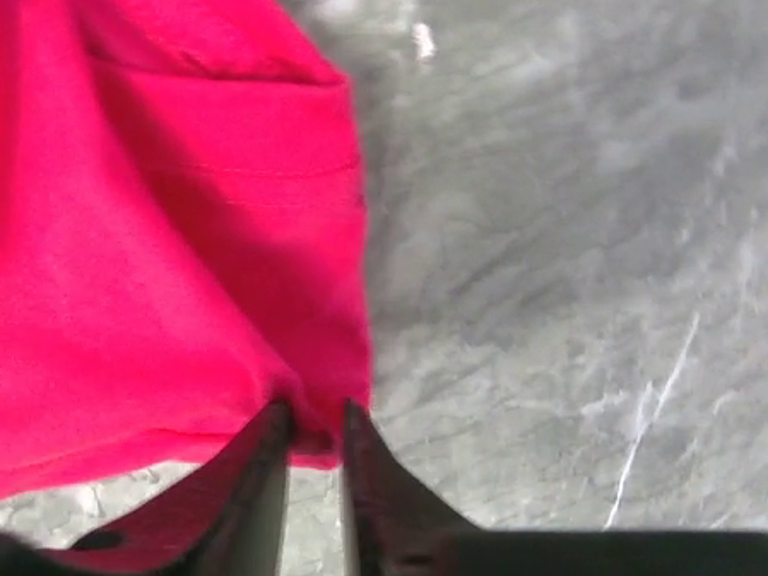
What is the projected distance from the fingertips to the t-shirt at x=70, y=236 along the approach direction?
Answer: 1.1 inches
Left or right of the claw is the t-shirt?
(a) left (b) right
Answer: a
